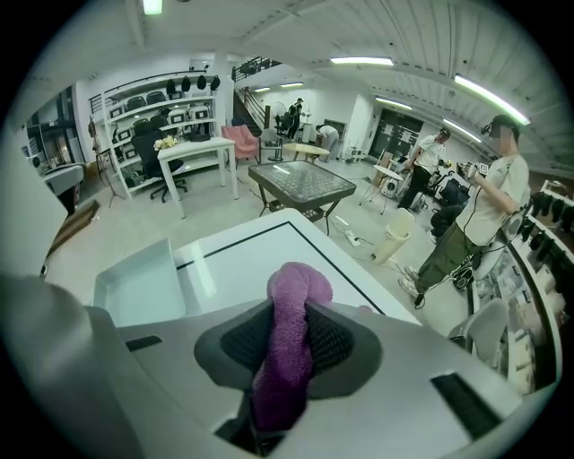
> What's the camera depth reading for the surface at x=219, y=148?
About 1.26 m
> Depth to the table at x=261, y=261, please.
About 0.25 m
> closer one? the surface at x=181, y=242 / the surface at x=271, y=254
The surface at x=271, y=254
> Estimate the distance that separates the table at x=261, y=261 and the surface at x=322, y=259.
About 0.12 m
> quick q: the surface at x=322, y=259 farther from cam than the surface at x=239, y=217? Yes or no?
No
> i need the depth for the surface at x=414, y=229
About 1.98 m
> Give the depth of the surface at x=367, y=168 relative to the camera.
About 4.33 m
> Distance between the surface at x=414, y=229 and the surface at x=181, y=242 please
About 3.54 m
